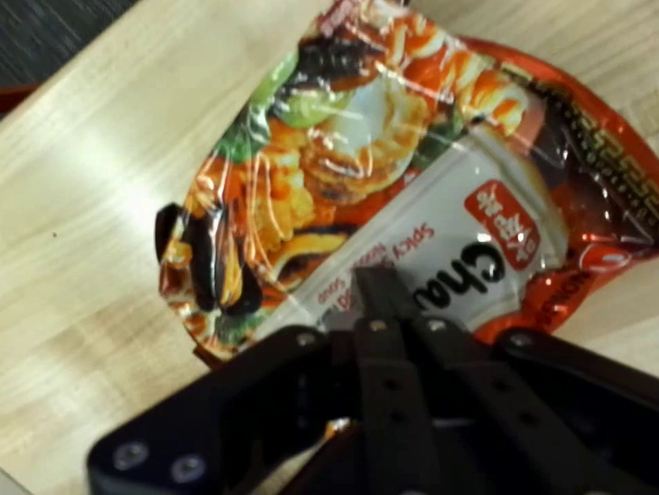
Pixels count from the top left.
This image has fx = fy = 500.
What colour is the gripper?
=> Black
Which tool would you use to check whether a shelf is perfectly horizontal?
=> A spirit level
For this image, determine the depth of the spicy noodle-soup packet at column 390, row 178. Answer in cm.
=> 15.7
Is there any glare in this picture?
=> Yes, there is a bright patch of reflected light on the pale surface and some shine on the glossy wrapper.
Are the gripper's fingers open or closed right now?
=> The fingers look closed, or nearly so, as they sit close together.
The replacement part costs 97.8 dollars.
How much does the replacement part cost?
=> The replacement part costs 97.8 dollars.
